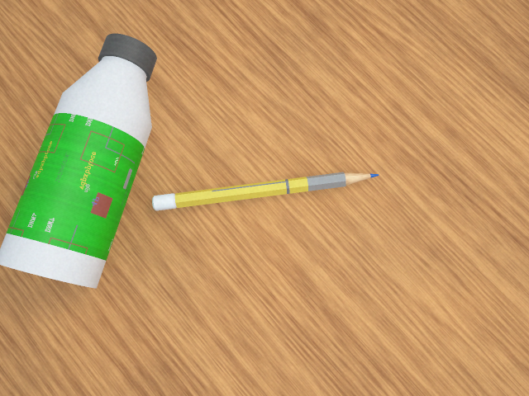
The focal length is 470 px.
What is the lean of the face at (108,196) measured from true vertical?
30 degrees
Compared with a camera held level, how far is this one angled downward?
76 degrees
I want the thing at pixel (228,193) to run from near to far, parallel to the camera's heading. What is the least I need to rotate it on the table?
88 degrees
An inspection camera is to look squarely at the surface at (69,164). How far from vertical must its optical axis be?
7 degrees
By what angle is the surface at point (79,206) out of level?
31 degrees
